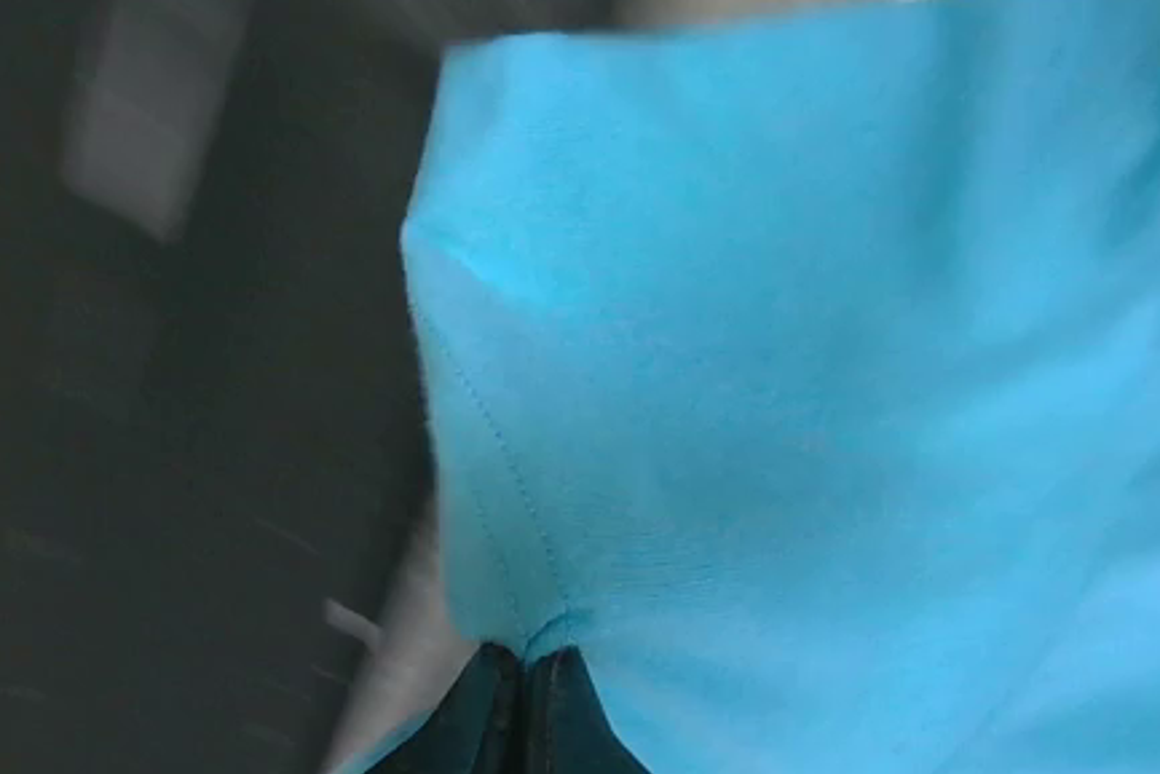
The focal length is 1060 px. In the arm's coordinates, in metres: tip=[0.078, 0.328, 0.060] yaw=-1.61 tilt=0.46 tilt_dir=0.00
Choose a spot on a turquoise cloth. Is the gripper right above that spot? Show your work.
Turquoise cloth: at (917, 365)
Going straight down, the gripper lands at: (541, 565)
Error right in the picture ≈ 0.064 m
Error up in the picture ≈ 0.031 m
Picture right, in the arm's axes = (cos(yaw), sin(yaw)) = (cos(-1.61), sin(-1.61)) = (-0.039, -0.999)
Picture up, in the arm's axes = (-sin(yaw), cos(yaw)) = (0.999, -0.039)
Move = error right × picture right + error up × picture up = 0.064 × (-0.039, -0.999) + 0.031 × (0.999, -0.039) = (0.028, -0.065) m
Target = tip + move = (0.078, 0.328) + (0.028, -0.065) = (0.106, 0.263) m
Length of the move = √(0.028² + (-0.065)²) = 0.071 m
Lined up (within 0.02 m)? 0.071 ≥ 0.02, so no
